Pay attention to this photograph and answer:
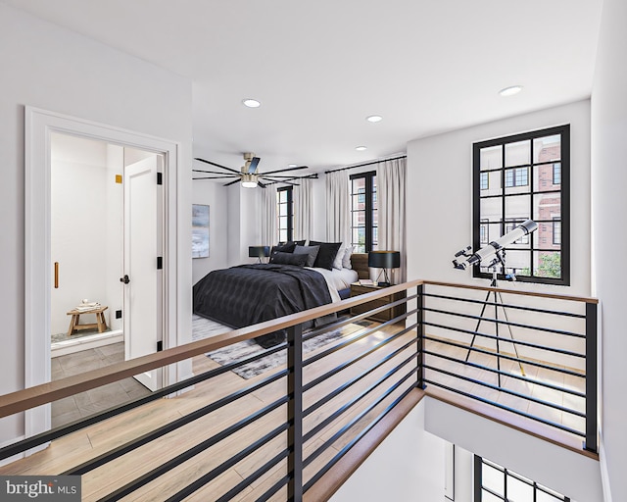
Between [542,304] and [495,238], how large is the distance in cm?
81

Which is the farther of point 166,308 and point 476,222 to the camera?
point 476,222

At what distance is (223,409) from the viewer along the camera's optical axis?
7.55ft

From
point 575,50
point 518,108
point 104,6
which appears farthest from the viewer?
point 518,108

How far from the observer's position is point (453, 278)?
3.84 m

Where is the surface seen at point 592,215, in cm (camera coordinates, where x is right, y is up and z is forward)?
(241, 31, 280)

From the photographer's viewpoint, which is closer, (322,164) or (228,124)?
(228,124)

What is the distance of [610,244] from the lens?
1617mm

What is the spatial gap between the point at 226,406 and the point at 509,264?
10.4 ft

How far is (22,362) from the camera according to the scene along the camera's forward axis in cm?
183

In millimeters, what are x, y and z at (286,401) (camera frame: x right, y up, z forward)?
(-118, -657, 1415)

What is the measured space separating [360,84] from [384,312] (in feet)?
10.1

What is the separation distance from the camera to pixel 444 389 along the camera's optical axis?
2627mm

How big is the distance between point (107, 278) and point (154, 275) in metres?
2.42

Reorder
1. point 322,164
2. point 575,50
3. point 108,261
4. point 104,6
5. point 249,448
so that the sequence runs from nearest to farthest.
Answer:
point 249,448
point 104,6
point 575,50
point 108,261
point 322,164

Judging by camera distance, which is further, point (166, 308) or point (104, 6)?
point (166, 308)

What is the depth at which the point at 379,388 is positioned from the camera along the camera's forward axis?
8.65 feet

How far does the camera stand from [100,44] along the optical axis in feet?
6.86

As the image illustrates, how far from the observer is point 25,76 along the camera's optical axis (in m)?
1.82

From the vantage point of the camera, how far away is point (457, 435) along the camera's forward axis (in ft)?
7.95

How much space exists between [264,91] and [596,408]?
10.5 feet

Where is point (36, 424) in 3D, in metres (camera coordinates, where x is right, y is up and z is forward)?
(-1.60, -1.00, 1.87)

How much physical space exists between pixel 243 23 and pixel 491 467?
5361mm
